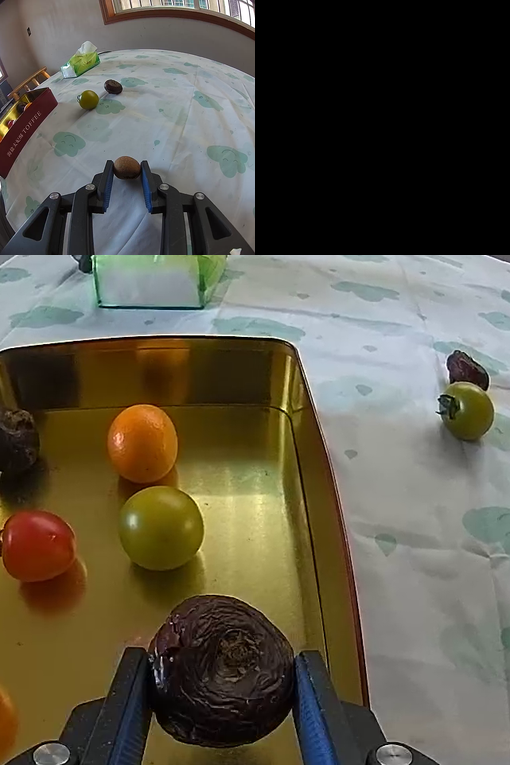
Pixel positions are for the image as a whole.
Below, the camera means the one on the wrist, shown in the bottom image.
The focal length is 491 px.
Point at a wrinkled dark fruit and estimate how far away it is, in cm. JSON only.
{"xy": [222, 672], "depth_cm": 10.7}
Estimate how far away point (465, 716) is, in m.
0.172
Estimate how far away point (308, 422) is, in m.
0.220
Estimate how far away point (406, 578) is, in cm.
21.4
